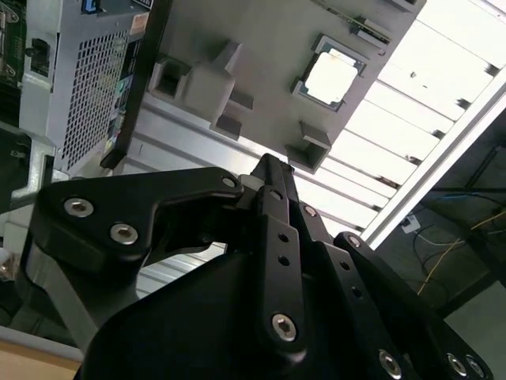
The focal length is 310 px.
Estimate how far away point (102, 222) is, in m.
0.071
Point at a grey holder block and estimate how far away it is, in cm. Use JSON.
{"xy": [308, 160], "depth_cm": 36.0}
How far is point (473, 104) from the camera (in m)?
0.341
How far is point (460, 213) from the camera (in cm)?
137.1
